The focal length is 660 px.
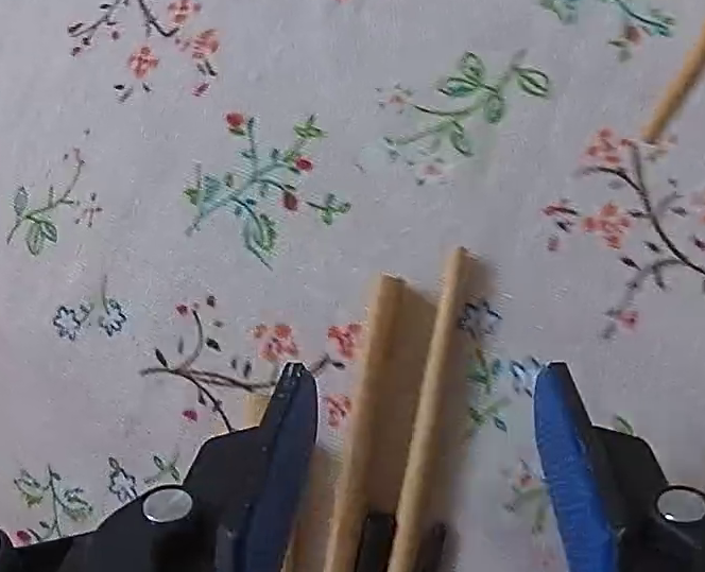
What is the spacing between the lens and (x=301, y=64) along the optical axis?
173mm

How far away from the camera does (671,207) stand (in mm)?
153

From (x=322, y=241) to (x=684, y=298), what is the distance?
0.094 metres

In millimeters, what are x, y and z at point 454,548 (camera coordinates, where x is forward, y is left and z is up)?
(153, -24, -66)

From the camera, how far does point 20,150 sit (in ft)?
0.608

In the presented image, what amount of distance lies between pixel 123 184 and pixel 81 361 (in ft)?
0.169

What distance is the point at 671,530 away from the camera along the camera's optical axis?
73 millimetres

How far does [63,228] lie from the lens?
0.589 feet

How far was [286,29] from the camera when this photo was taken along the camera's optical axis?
17.5 cm

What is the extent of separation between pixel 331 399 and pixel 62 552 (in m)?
0.089

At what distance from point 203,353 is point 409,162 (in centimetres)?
7.3

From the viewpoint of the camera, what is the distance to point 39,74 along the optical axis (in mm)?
188

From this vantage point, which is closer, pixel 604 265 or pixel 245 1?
pixel 604 265

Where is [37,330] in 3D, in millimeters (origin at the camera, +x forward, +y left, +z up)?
(177, 93, -15)

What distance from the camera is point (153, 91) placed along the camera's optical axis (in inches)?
7.07

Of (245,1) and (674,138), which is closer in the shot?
(674,138)

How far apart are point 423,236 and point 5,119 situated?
140mm

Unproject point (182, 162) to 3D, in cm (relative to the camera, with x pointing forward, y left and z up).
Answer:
(17.5, 4.8, 3.3)

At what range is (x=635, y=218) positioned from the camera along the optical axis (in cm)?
15.4
